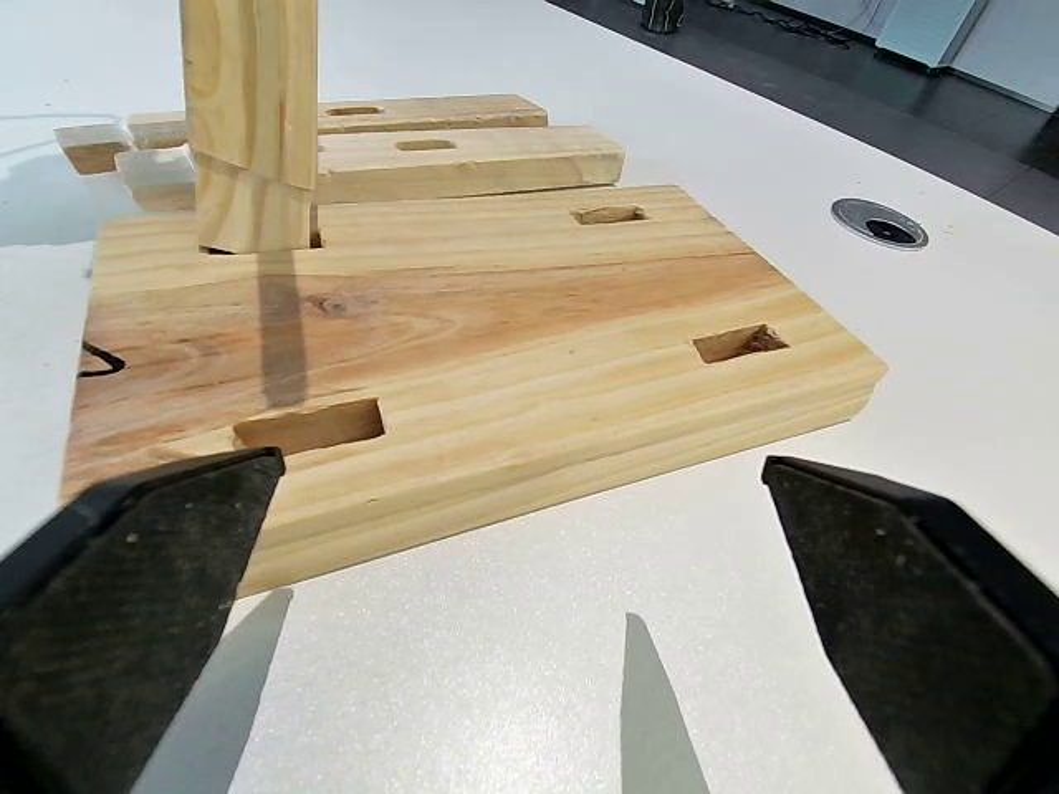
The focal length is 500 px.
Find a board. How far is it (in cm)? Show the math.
Position in the image: (480, 330)
Endpoints: (71, 414), (882, 363)
Size in pixels = √((882 − 71)² + (414 − 363)²) = 813 px
True size ≈ 24.1 cm
Depth = focal length × true size / size in pixels = 500 × 24.1 / 813 = 14.8 cm
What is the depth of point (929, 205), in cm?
33.6
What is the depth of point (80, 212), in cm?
20.4
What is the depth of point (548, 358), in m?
0.153
